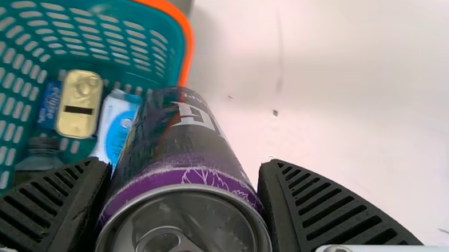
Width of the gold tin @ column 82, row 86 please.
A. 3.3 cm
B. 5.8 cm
B
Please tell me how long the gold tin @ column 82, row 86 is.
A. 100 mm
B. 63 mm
A
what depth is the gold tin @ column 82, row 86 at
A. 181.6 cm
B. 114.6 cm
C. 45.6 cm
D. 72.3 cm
C
